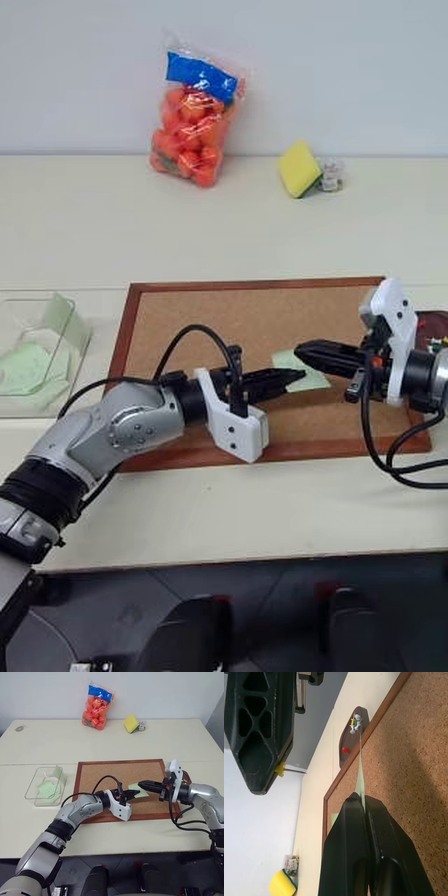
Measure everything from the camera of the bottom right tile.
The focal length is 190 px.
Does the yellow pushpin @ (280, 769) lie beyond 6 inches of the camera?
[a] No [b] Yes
a
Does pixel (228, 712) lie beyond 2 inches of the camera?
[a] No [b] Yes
b
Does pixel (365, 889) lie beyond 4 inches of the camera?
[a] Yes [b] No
b
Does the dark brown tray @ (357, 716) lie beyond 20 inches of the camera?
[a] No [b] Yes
a
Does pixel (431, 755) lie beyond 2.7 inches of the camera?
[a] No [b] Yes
b
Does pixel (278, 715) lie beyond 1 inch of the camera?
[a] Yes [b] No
a
